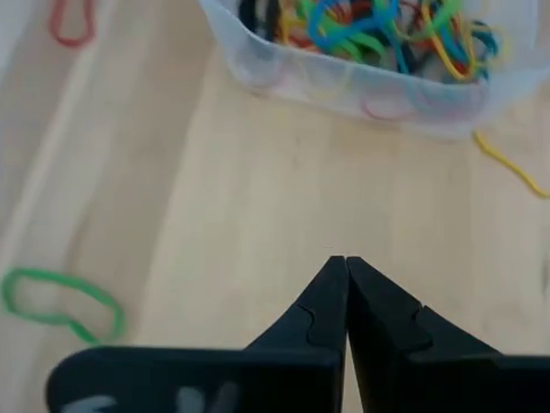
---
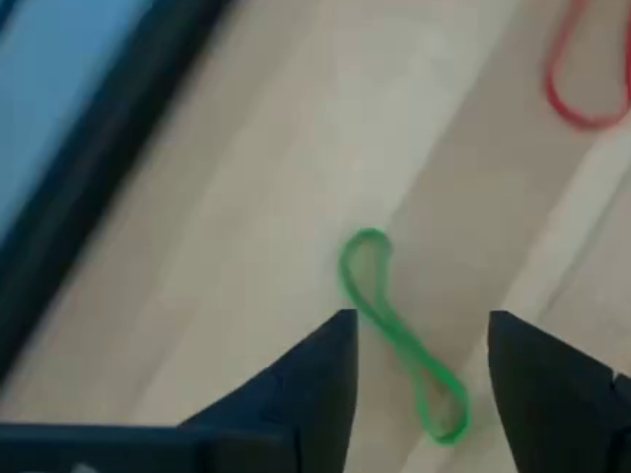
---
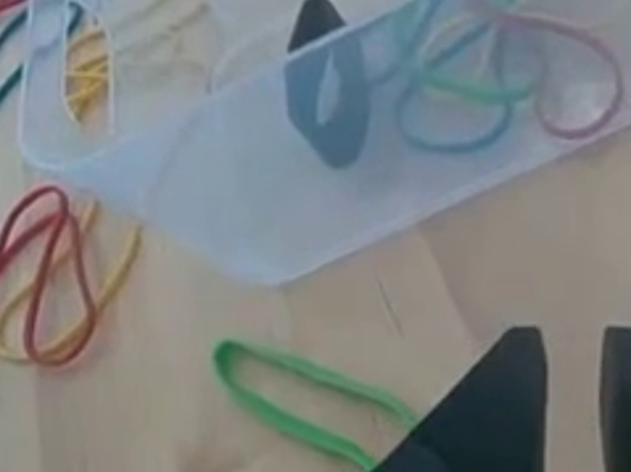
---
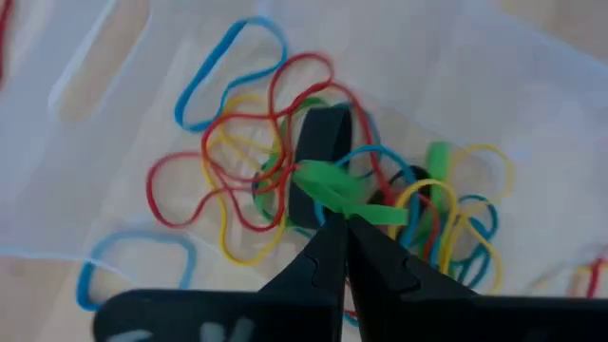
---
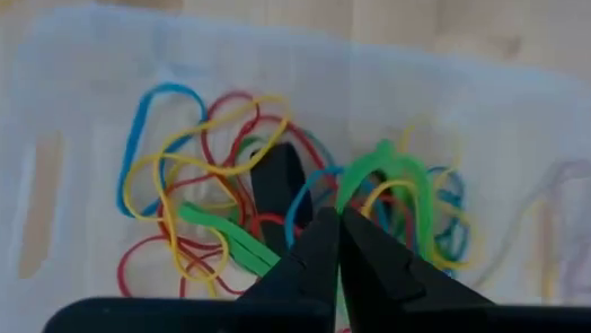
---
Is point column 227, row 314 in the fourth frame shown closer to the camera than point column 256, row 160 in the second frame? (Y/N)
Y.
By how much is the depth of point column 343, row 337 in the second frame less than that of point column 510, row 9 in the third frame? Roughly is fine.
11 centimetres.
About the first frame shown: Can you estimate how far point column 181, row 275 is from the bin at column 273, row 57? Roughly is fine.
14 centimetres.
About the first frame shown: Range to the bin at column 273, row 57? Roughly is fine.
22 centimetres.
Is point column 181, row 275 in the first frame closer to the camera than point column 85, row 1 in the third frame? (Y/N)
Y.
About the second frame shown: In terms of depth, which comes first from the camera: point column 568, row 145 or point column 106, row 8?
Point column 568, row 145.
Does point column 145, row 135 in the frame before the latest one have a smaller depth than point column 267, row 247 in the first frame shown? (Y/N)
Y.
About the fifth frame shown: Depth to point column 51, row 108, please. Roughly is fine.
19 centimetres.
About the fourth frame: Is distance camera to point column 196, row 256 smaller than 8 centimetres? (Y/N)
N.
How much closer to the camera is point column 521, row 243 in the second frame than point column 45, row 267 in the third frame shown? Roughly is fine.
19 centimetres.
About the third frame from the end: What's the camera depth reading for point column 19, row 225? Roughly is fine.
36 centimetres.
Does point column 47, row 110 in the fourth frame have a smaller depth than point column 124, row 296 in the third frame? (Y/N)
Y.
